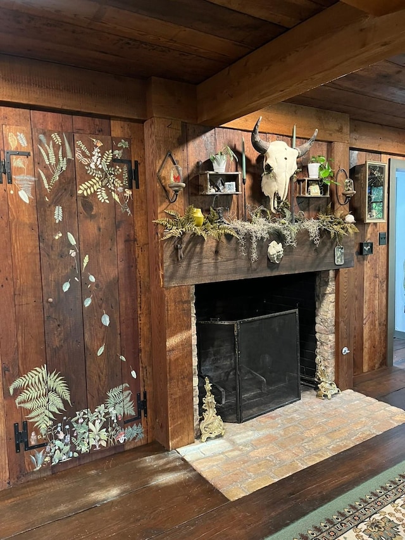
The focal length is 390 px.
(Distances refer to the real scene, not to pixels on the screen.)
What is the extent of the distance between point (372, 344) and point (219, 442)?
2062 millimetres

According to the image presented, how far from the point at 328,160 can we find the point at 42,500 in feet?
10.0

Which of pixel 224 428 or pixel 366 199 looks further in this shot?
pixel 366 199

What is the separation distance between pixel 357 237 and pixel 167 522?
9.27 ft

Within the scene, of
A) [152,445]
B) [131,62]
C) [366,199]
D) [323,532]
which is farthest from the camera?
[366,199]

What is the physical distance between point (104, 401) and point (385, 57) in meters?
2.32

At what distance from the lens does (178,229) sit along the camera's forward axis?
2330mm

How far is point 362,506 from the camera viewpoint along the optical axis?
6.33ft

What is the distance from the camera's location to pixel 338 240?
10.2ft

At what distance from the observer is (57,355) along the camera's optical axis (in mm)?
2277

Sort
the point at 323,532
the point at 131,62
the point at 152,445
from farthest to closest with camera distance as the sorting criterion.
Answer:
the point at 152,445
the point at 131,62
the point at 323,532

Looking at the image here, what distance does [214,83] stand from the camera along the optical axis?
2.36 metres

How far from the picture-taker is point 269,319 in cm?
293

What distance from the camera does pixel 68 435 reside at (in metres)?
2.32

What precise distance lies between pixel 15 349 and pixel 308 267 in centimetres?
206

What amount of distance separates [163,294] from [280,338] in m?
1.11

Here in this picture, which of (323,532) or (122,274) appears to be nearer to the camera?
(323,532)

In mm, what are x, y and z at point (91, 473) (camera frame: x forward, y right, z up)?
(2275, -642, -1174)

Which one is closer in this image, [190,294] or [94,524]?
[94,524]

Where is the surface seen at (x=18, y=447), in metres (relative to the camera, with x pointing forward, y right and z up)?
(2.18, -1.02, -0.99)

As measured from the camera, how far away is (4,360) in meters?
2.14

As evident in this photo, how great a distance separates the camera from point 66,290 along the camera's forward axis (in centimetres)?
228

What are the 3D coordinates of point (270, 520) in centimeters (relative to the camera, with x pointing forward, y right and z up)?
(185, 32, -118)
